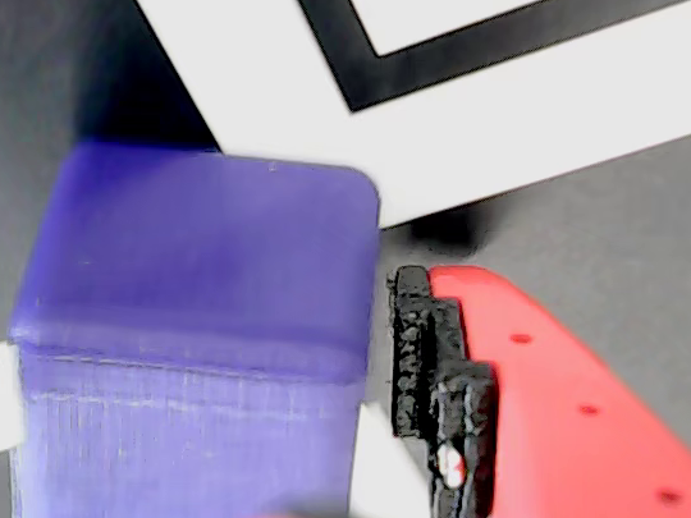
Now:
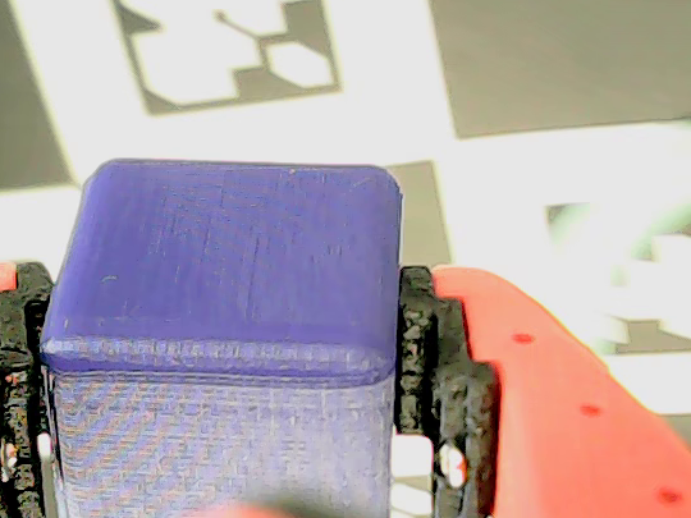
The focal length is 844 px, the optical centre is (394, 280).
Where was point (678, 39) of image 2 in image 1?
out of view
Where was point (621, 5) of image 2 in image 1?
out of view
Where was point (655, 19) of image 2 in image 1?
out of view
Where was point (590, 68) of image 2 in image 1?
out of view
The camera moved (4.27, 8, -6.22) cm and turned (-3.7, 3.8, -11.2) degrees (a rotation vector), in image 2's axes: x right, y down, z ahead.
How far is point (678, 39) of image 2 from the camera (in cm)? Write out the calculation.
Match in image 1: out of view, so can't triangulate
Estimated depth ≈ 28.3 cm
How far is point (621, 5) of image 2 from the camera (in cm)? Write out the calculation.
Match in image 1: out of view, so can't triangulate
Estimated depth ≈ 28.0 cm
